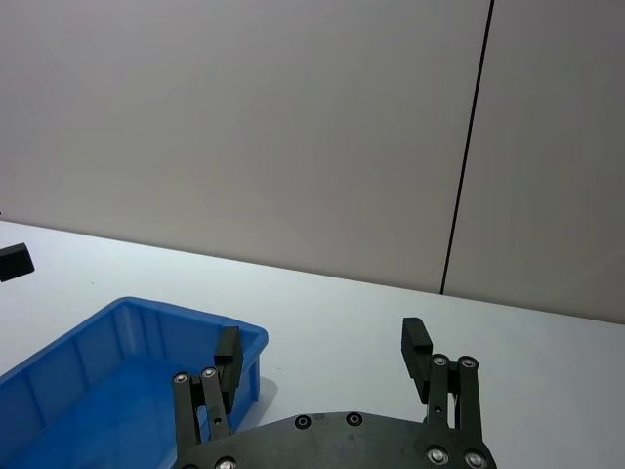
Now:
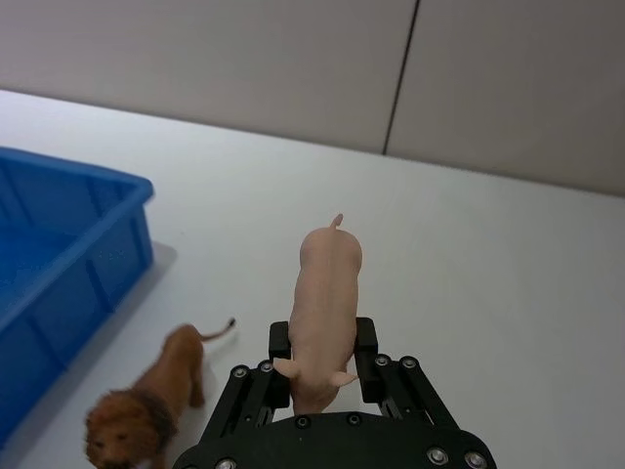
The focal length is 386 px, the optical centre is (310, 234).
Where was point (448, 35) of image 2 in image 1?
[488, 202]
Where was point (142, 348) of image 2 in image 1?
out of view
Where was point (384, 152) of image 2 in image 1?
[441, 292]
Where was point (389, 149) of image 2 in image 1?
[445, 289]
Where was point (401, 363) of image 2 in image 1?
on the gripper
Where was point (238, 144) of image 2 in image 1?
[317, 286]
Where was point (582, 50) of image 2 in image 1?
[605, 211]
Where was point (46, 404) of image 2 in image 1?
out of view
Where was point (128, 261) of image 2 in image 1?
[246, 394]
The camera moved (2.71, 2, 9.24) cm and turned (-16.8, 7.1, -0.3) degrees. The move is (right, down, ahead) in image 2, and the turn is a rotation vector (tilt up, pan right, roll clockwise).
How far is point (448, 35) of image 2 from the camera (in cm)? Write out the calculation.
In image 1: (488, 202)
Lens distortion: small
Without the rotation = (488, 202) rotated by (16.8, -7.1, 0.3) degrees = (443, 87)
Shift in y = 87 − 35 = 52 px
Pixels from centre = 87 − 234 = -147 px
Depth = (focal length × move down − pixels from centre × move ahead) ÷ shift = (386 × 2 − (-147) × 9.24) ÷ 52 = (772 − (-1358.28)) ÷ 52 = 2130.28 ÷ 52 = 41.0 cm
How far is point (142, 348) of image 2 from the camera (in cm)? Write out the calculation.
In image 1: out of view, so can't triangulate
Estimated depth ≈ 25.3 cm
